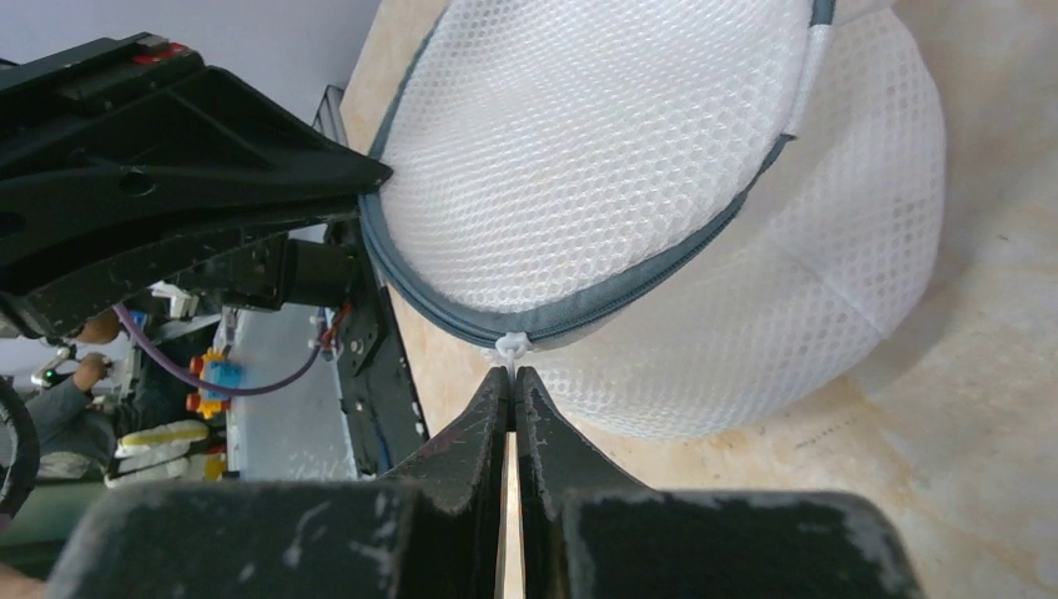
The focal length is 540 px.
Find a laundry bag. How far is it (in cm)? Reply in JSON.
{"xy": [651, 217], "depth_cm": 13.5}
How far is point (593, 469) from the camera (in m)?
0.08
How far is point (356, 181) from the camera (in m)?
0.20
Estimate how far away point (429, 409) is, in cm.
40.7
